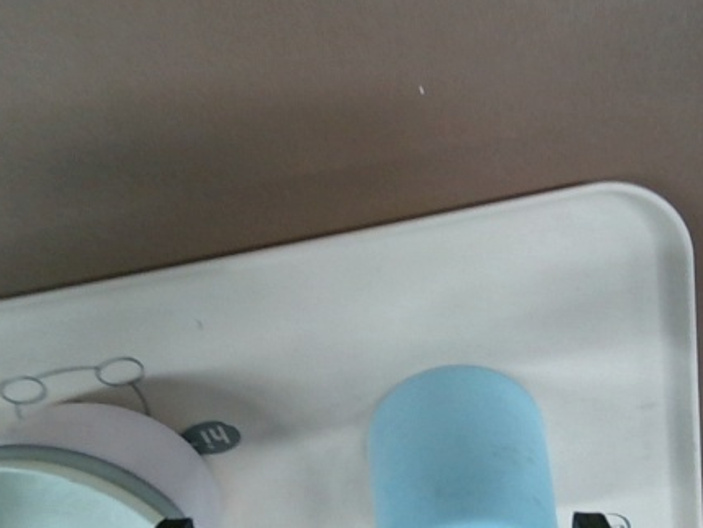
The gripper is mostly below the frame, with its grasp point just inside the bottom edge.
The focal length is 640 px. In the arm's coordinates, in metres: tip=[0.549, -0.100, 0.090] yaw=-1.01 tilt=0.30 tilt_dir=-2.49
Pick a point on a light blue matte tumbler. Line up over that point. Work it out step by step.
Light blue matte tumbler: pixel (461, 509)
Where the gripper would land: (393, 351)
Gap right in the picture ~ 0.022 m
Gap up in the picture ~ -0.019 m
Picture right, in the arm's axes = (cos(yaw), sin(yaw)) = (cos(-1.01), sin(-1.01)) = (0.532, -0.847)
Picture up, in the arm's axes = (-sin(yaw), cos(yaw)) = (0.847, 0.532)
Move = gap right * picture right + gap up * picture up = 0.022 * (0.532, -0.847) + (-0.019) * (0.847, 0.532) = (-0.004, -0.029) m
New position = tip + move = (0.549, -0.100) + (-0.004, -0.029) = (0.545, -0.129) m
Distance to move = sqrt((-0.004)**2 + (-0.029)**2) = 0.029 m
Lined up before moving (within 0.02 m)? 0.029 >= 0.02, so no
